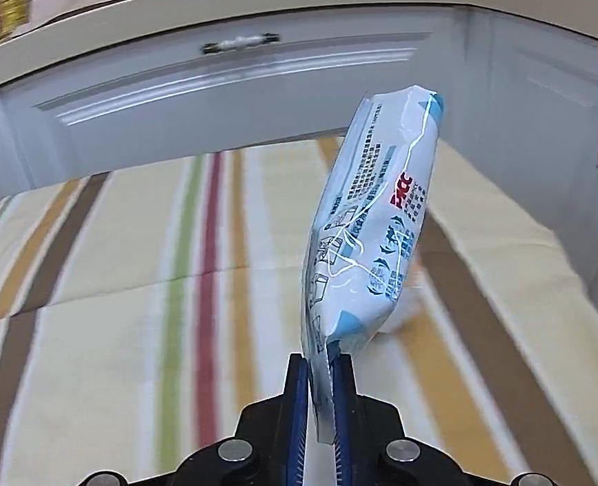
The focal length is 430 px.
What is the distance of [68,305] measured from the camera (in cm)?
25.9

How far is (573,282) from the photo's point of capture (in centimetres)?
23.0

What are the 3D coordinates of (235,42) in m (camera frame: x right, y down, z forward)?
(-0.096, -0.295, 0.574)

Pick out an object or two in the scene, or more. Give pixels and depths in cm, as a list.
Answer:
- striped tablecloth (44, 302): 26.7 cm
- blue-and-white printed plastic packet (372, 226): 12.8 cm

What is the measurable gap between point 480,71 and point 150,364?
2.378ft

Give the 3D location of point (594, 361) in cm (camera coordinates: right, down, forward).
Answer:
(15.8, 6.2, 18.1)

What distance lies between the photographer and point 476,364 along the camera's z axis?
0.195m

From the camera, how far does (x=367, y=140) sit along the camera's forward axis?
0.147 m

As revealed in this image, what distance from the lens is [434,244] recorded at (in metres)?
0.277

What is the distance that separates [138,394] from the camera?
20.0cm

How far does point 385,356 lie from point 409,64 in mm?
627

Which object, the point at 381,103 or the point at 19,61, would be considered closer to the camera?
the point at 381,103

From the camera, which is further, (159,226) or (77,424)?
(159,226)

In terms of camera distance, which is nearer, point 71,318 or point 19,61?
point 71,318

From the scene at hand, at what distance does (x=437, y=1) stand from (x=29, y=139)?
2.319 feet

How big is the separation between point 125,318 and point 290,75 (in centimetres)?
51.5

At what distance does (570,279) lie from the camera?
0.764 ft

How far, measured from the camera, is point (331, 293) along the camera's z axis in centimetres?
11.5
